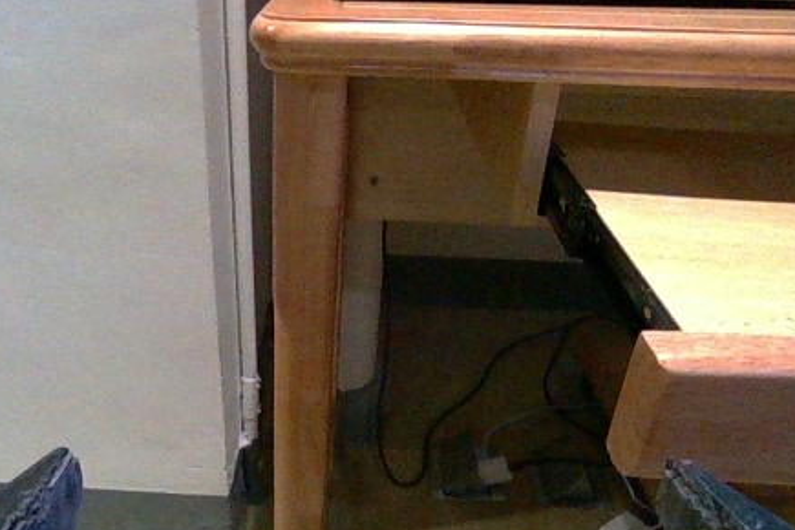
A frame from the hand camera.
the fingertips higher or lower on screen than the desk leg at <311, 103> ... lower
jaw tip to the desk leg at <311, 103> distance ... 29.1 centimetres
